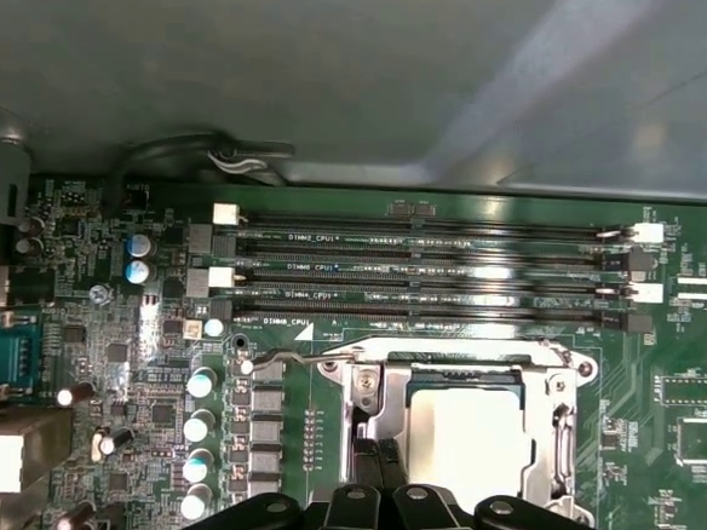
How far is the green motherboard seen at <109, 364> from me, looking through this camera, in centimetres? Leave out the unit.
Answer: 16.5
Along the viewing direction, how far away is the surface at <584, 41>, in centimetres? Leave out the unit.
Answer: 7.4
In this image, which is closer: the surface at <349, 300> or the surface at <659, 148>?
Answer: surface at <659, 148>
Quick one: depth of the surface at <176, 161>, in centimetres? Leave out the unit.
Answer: 15.2
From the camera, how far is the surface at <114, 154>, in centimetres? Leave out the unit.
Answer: 14.5
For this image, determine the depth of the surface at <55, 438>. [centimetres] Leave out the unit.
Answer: 15.3
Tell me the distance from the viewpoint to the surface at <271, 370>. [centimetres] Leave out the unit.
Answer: 16.3
